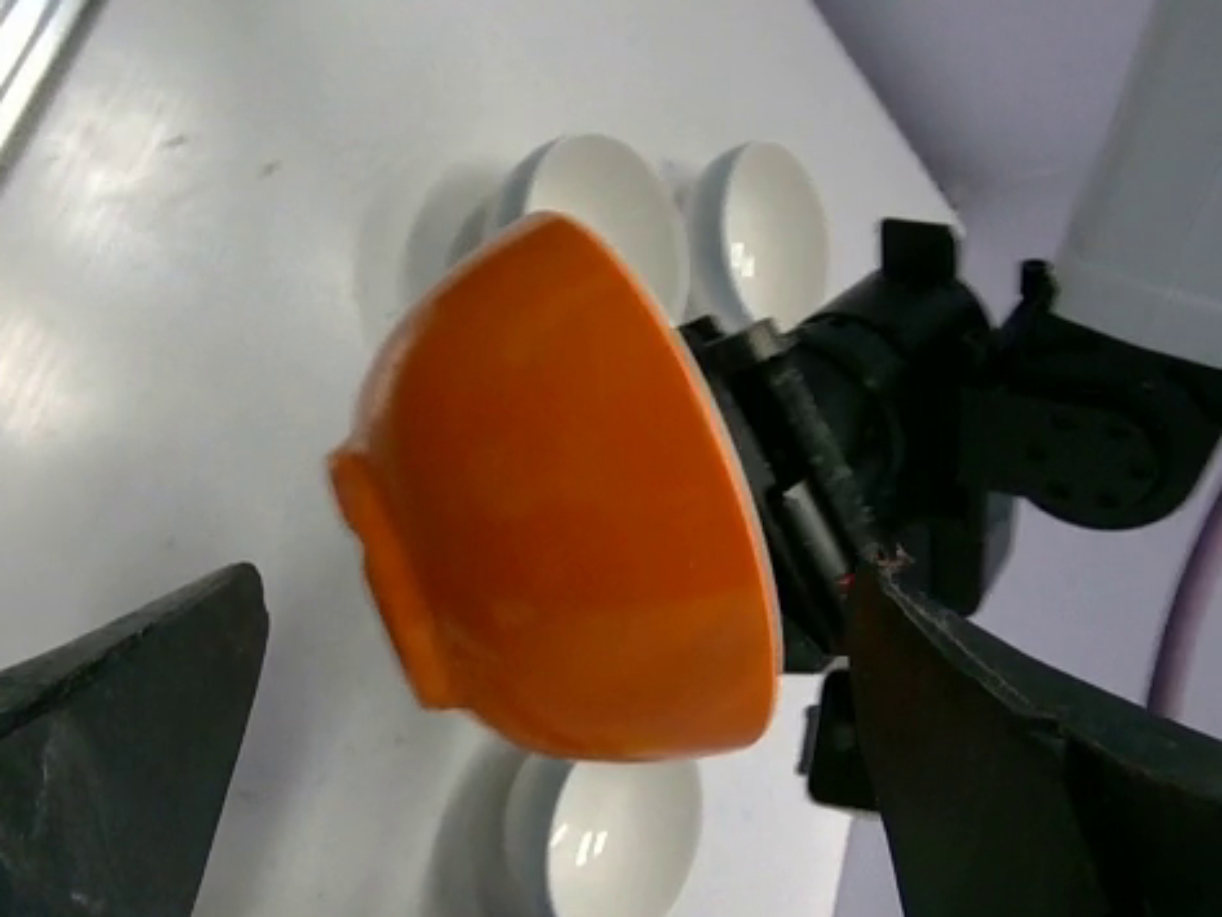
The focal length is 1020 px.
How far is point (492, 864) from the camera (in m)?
0.514
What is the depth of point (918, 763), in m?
0.115
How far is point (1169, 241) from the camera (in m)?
0.252
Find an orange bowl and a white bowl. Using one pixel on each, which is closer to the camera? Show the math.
Orange bowl: pixel (546, 497), depth: about 16.3 cm
White bowl: pixel (598, 833), depth: about 53.1 cm
Comparison: 16.3 < 53.1
Closer to the camera: orange bowl
